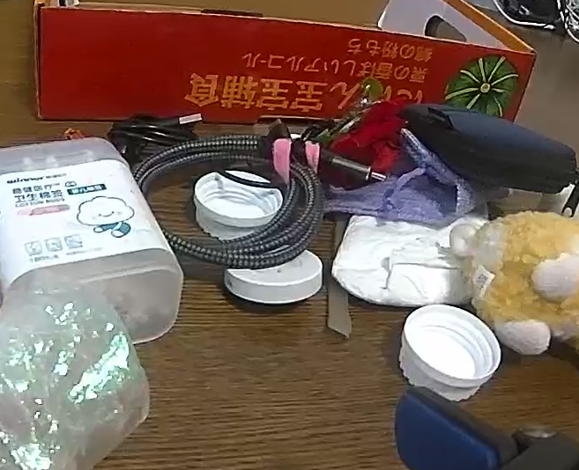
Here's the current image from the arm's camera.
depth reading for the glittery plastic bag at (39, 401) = 15 centimetres
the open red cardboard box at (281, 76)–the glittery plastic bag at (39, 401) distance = 28 centimetres
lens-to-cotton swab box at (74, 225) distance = 22 centimetres
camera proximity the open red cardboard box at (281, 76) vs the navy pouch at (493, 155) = the navy pouch
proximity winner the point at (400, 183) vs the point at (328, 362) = the point at (328, 362)
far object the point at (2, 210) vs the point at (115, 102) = the point at (115, 102)
